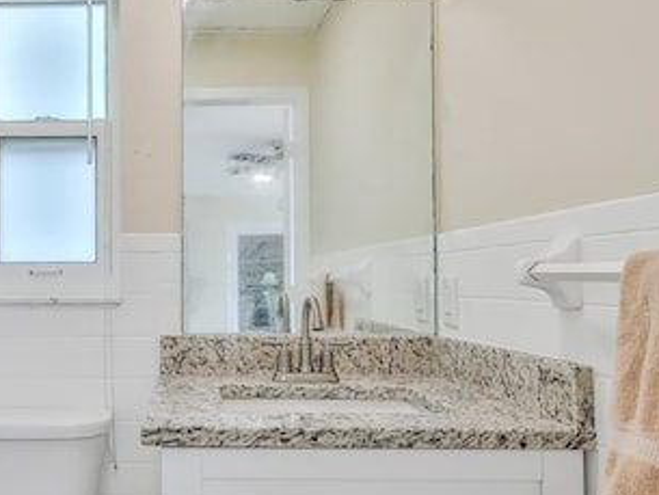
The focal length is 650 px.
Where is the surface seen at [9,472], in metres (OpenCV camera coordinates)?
(-0.76, 0.54, 1.42)

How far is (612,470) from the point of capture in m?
0.84

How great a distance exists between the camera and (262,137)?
5.88 ft

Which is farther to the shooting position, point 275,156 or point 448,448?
point 275,156

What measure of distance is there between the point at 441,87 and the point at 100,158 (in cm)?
94

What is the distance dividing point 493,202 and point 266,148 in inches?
24.9

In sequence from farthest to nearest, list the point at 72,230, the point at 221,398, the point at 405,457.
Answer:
1. the point at 72,230
2. the point at 221,398
3. the point at 405,457

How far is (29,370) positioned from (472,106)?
130 cm

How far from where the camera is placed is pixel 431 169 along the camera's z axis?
5.97ft

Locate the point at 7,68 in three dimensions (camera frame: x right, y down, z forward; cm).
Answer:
(-91, -51, 173)

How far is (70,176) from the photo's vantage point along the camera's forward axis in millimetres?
1722

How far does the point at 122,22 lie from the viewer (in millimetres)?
1704

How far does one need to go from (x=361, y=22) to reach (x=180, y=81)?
1.70 feet

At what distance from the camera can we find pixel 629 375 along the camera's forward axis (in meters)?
0.87

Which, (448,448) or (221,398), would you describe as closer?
(448,448)

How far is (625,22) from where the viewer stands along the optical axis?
1.08m

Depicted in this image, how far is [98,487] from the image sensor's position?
1.54 metres

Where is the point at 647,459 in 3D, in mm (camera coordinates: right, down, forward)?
(347, 239, 786)

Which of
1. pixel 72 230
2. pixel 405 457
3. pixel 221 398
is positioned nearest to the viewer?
pixel 405 457

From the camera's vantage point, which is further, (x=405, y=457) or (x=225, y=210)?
(x=225, y=210)

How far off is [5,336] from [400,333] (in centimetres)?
106

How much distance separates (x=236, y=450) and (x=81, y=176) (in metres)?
0.99

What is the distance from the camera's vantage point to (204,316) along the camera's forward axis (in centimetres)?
170
